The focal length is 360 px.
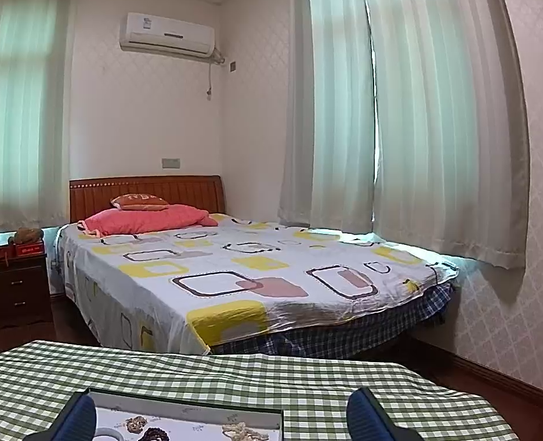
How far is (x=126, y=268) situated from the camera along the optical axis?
1.16 meters

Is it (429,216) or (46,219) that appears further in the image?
(46,219)

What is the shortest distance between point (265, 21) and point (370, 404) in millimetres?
3132

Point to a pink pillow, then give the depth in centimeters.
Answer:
(144,221), 229.5 centimeters

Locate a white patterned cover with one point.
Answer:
[259, 280]

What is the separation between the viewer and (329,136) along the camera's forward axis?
2172mm

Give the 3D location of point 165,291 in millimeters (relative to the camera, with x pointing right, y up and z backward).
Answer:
(-292, -190, -932)

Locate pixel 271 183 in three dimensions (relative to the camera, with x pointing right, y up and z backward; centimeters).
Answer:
(0.6, 29.4, -278.4)

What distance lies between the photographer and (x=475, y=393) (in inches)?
54.19

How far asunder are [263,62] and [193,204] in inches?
54.33

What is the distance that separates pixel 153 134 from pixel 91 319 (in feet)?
6.08

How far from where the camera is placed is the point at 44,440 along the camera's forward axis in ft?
0.22

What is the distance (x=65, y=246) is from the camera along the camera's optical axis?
1.98 m

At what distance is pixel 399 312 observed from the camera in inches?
51.70

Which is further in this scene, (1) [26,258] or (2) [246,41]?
(2) [246,41]

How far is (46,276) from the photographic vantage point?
1.99 metres

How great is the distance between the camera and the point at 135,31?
2511 mm

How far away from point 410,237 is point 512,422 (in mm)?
1062

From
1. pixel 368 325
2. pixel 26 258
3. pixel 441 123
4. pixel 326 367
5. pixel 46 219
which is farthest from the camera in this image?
pixel 46 219
